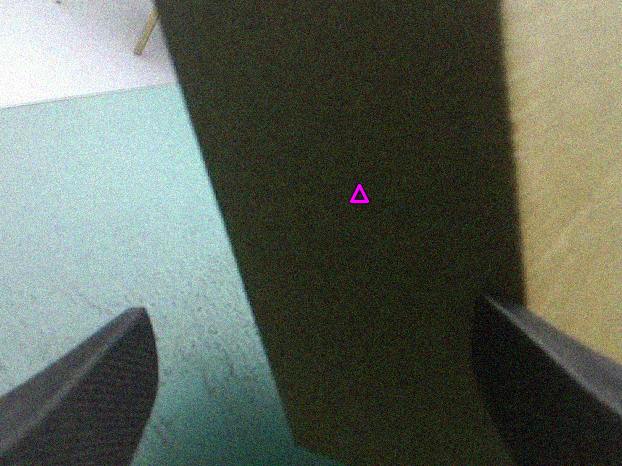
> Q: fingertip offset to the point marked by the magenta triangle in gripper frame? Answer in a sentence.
The point marked by the magenta triangle is 12 mm to the right, 31 mm up and 17 mm forward.
